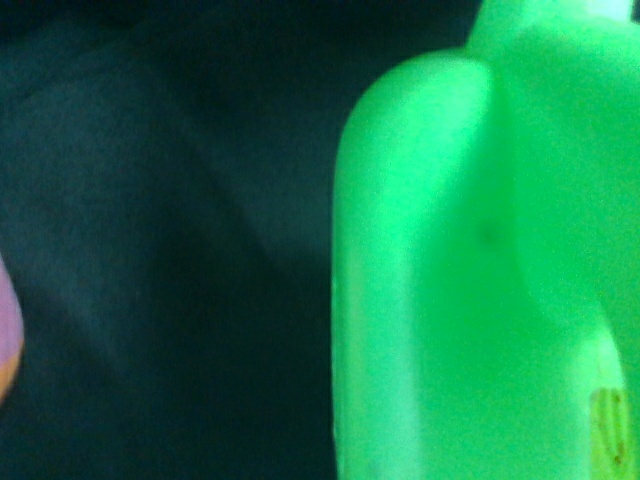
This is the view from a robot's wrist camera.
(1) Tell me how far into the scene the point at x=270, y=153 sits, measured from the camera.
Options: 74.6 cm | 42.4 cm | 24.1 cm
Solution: 24.1 cm
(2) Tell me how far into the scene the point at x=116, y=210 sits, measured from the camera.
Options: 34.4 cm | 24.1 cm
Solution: 24.1 cm
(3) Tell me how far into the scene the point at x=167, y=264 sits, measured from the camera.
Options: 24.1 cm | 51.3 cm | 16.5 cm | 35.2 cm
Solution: 24.1 cm
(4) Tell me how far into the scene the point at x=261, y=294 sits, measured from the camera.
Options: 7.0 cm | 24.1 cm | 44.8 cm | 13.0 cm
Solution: 24.1 cm
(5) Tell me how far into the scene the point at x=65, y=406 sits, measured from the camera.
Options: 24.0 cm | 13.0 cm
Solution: 24.0 cm
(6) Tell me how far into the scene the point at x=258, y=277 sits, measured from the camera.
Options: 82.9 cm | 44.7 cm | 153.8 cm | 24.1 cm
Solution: 24.1 cm
